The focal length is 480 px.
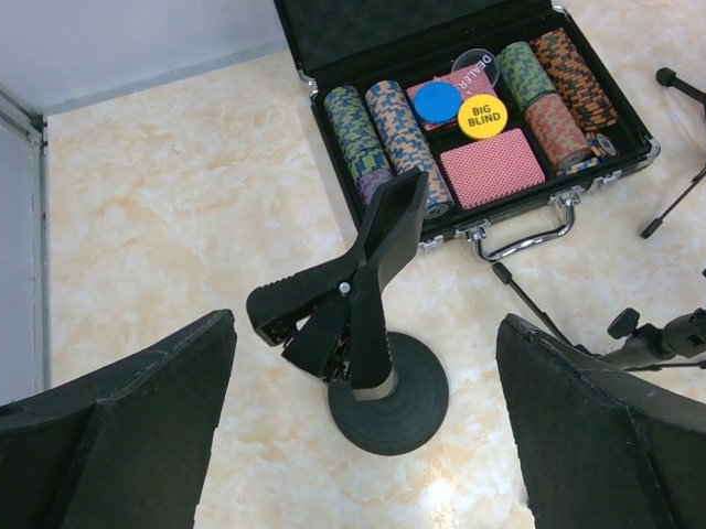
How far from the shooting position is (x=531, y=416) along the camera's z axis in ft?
0.383

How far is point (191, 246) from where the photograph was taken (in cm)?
51.3

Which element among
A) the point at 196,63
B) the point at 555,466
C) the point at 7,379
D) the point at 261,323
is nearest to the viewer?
the point at 555,466

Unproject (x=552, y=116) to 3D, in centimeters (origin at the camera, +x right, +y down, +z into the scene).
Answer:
(19.4, -14.5, 45.9)

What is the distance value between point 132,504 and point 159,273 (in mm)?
453

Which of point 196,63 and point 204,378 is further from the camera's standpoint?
point 196,63

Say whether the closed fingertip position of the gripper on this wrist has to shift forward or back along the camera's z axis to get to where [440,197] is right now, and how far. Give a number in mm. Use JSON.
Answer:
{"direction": "forward", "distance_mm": 296}

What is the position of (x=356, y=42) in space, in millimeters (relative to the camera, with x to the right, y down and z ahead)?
(4, -237, 508)

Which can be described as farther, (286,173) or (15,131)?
(15,131)

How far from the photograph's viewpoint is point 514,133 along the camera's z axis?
484mm

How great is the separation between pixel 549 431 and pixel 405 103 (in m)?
0.439

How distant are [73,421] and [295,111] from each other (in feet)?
1.720

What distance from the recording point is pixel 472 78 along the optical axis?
51.1cm

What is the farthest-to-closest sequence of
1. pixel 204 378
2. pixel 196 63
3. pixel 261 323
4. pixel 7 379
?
1. pixel 196 63
2. pixel 7 379
3. pixel 261 323
4. pixel 204 378

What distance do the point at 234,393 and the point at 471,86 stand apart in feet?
1.314

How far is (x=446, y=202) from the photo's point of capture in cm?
44.8

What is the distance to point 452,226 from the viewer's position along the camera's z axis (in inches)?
17.53

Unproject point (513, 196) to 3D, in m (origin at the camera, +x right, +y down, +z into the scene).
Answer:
(0.150, -0.063, 0.443)

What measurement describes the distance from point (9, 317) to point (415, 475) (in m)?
0.454

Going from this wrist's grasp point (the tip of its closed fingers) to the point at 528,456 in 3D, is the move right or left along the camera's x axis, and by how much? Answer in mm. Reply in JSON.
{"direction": "right", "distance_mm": 42}

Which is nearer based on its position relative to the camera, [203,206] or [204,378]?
[204,378]

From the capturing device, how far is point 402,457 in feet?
1.379

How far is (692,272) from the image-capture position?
441mm

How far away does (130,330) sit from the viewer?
490 millimetres

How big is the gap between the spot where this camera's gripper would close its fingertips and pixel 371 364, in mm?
12

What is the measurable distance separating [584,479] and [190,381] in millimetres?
87

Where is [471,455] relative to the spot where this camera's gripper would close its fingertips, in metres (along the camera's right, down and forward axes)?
(0.101, 0.148, 0.265)
